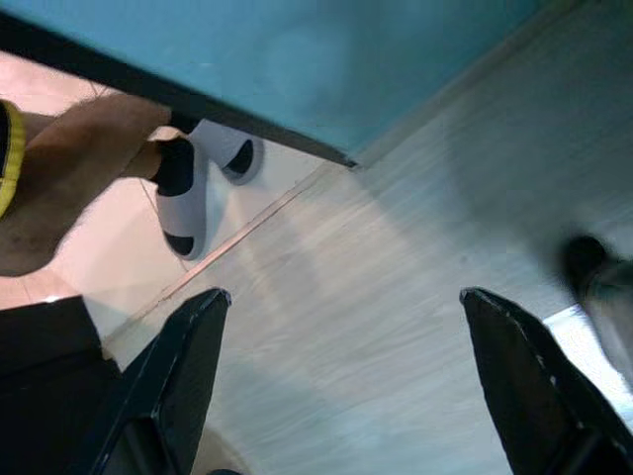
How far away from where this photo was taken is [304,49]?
34.1 centimetres

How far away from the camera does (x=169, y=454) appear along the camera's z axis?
70 mm

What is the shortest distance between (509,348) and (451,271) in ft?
1.787

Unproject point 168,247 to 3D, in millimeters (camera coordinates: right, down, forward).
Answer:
(-315, 25, 839)

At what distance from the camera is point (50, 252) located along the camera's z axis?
17.22 inches

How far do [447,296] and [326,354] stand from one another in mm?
233

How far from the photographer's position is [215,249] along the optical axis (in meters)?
0.788

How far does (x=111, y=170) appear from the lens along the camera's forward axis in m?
0.515

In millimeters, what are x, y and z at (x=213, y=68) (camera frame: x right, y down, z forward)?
(-81, -127, 304)

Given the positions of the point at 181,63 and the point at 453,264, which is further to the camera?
the point at 453,264

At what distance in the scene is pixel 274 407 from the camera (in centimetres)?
75.2

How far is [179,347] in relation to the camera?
7.9 cm

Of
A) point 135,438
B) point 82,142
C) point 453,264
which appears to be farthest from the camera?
point 453,264

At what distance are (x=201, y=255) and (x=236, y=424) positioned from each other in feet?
1.117

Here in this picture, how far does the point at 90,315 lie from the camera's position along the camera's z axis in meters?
0.948

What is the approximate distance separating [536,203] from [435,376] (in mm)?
299

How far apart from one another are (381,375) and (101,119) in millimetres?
558

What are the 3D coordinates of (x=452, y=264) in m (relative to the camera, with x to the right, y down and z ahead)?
(0.201, 0.043, 0.607)

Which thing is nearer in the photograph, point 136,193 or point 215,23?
point 215,23

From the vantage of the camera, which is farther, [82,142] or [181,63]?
[82,142]

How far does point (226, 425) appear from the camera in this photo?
80.2 centimetres

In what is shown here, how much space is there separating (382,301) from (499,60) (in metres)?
0.395

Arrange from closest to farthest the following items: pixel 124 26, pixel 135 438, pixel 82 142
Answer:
pixel 135 438 → pixel 124 26 → pixel 82 142
